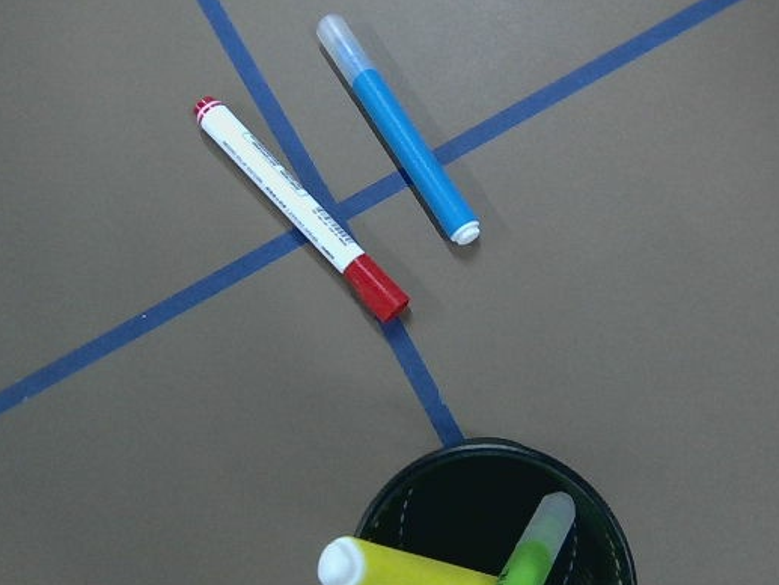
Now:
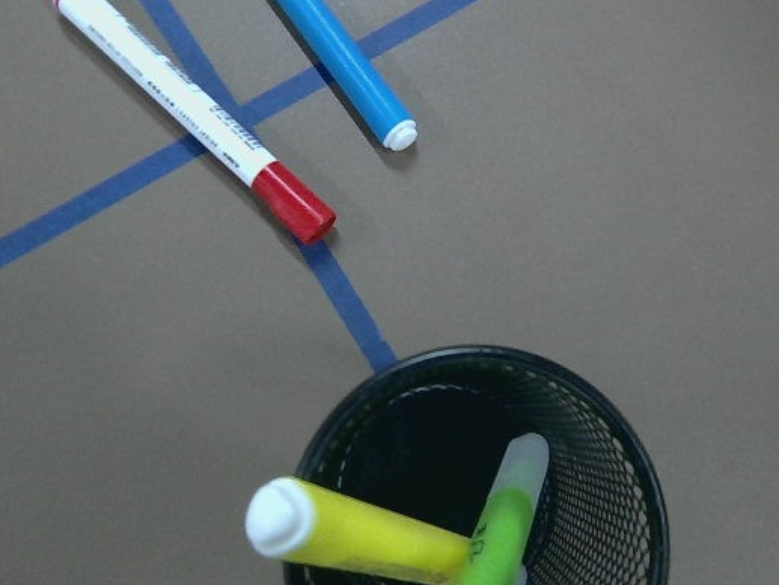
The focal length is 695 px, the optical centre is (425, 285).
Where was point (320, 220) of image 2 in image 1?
[396, 304]
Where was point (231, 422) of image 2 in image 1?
[320, 463]
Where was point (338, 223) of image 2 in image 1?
[411, 304]
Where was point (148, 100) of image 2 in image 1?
[266, 199]
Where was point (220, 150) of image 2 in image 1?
[320, 244]
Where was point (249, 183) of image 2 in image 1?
[341, 271]
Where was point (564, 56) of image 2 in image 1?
[612, 163]
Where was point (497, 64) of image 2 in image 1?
[553, 169]
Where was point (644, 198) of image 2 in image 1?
[677, 291]
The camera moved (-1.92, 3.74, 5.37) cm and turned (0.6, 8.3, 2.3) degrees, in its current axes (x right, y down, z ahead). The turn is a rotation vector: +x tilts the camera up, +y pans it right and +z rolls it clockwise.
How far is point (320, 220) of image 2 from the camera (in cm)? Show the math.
Match in image 1: (396, 304)
Lens distortion: small
With the camera's turn undone = (396, 304) rotated by (-0.6, -8.3, -2.3) degrees = (295, 315)
Parallax in y = 315 − 220 = 95 px
Pixels from centre = 315 − 285 = 30 px
Depth = (focal length × move down − pixels from centre × move ahead) ÷ parallax = (695 × 3.74 − 30 × 5.37) ÷ 95 = (2599.3 − 161.1) ÷ 95 = 2438.2 ÷ 95 = 25.7 cm
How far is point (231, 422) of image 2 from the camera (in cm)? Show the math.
Match in image 1: (320, 463)
Lens distortion: small
With the camera's turn undone = (320, 463) rotated by (-0.6, -8.3, -2.3) degrees = (221, 483)
Parallax in y = 483 − 422 = 61 px
Pixels from centre = 483 − 285 = 198 px
Depth = (focal length × move down − pixels from centre × move ahead) ÷ parallax = (695 × 3.74 − 198 × 5.37) ÷ 61 = (2599.3 − 1063.26) ÷ 61 = 1536.04 ÷ 61 = 25.2 cm
